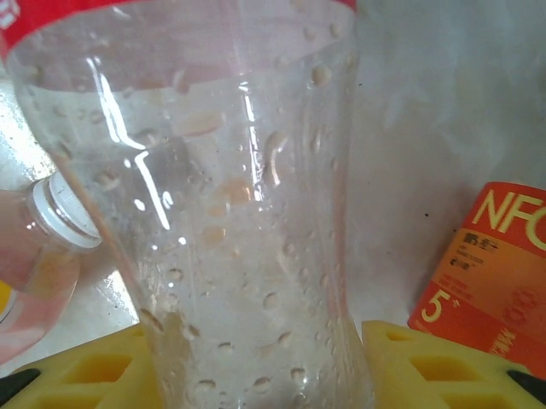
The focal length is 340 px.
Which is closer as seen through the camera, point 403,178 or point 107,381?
point 107,381

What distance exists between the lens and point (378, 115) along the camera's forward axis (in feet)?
0.526

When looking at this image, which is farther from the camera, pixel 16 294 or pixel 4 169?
pixel 4 169

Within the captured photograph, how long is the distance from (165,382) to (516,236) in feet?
0.431

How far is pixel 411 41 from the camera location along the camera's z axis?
0.155 metres

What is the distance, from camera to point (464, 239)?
0.478 ft

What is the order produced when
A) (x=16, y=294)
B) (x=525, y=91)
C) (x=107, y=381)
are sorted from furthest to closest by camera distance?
(x=525, y=91)
(x=16, y=294)
(x=107, y=381)

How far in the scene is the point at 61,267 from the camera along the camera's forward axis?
12.7cm

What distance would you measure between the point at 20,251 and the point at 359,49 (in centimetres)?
15.9

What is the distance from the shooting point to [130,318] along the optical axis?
17.2 centimetres

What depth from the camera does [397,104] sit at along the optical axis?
16.0 centimetres

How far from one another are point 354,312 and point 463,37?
0.145 meters

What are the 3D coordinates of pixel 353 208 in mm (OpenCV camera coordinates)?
(40, 0, 168)

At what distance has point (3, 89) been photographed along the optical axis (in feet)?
0.485

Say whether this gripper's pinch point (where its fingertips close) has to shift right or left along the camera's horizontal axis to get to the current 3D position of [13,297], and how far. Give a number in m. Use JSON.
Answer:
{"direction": "left", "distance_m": 0.087}

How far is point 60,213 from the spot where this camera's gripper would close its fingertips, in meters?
0.082

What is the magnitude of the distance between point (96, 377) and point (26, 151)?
12.9 cm

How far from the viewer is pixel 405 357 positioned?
0.069 meters

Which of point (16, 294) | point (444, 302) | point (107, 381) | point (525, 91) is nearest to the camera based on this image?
point (107, 381)

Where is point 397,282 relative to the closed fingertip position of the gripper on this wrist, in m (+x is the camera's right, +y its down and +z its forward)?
(0.065, 0.004, 0.084)

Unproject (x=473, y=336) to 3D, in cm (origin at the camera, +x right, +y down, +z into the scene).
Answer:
(7.7, 4.9, 12.7)

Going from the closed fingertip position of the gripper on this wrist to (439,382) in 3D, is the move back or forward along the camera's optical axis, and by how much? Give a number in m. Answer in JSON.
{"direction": "back", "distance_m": 0.033}

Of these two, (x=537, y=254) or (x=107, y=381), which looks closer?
(x=107, y=381)

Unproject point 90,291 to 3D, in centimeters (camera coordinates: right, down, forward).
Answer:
(-9.2, 4.2, 16.8)

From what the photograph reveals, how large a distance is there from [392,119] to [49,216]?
0.149 metres

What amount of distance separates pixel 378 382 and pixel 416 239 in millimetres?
112

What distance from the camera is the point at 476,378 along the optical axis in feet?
0.207
